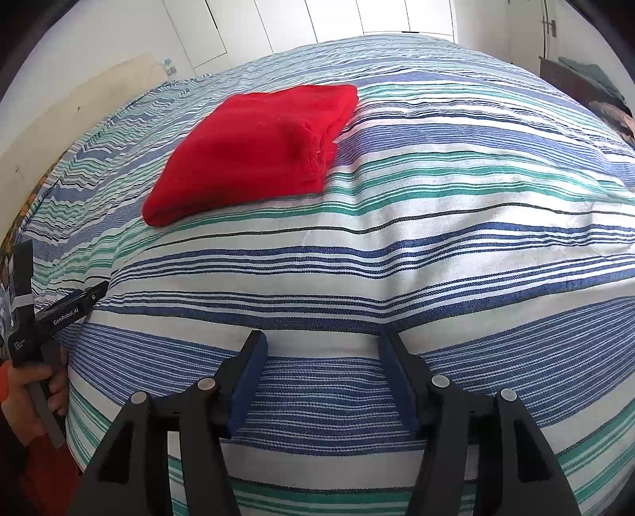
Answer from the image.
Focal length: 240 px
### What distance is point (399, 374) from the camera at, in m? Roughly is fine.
about 0.08 m

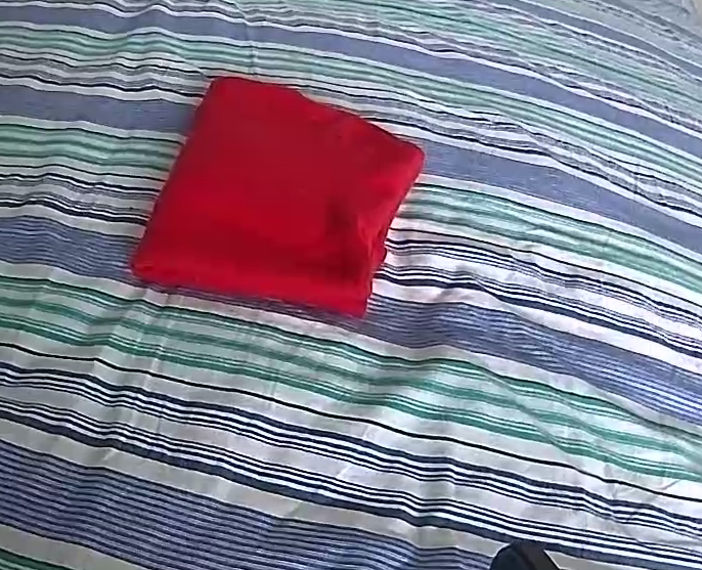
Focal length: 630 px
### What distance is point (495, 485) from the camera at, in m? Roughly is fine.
about 0.37 m

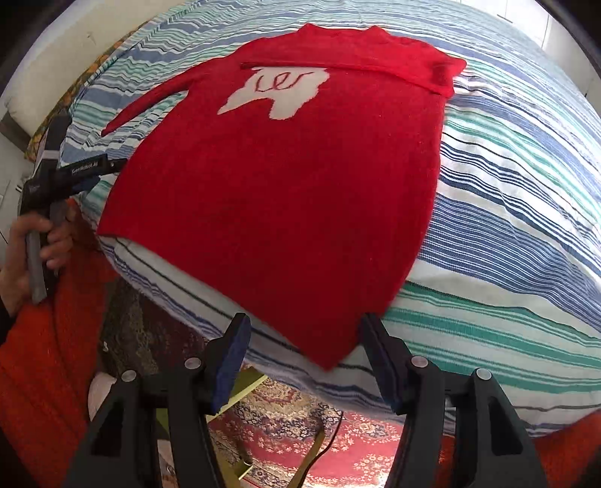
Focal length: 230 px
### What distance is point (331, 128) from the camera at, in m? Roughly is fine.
about 0.16 m

